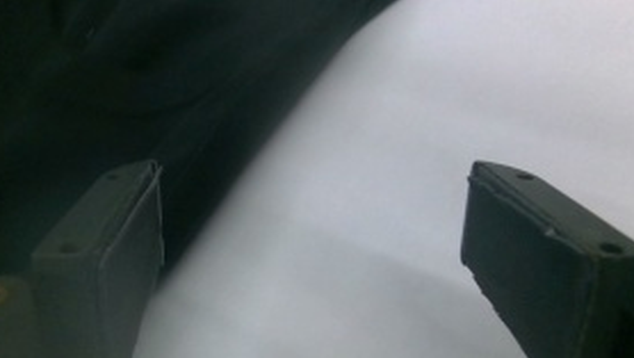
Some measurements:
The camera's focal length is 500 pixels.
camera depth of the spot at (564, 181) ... 5.9 in
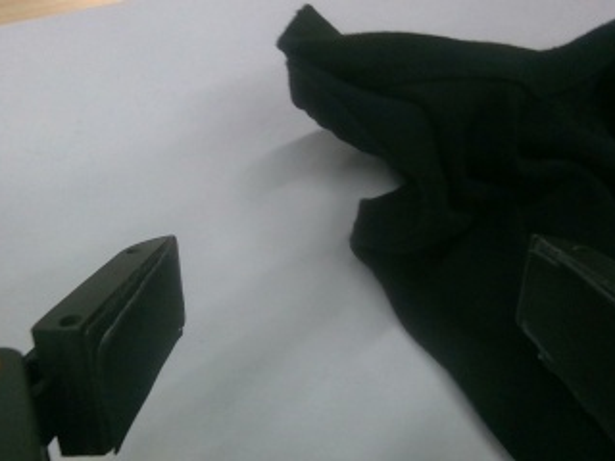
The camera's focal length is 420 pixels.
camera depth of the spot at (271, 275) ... 6.5 in
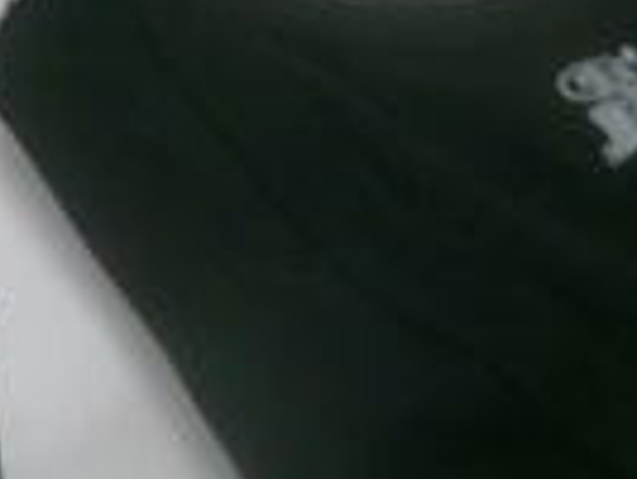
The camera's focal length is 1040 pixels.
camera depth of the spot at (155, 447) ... 6.5 in
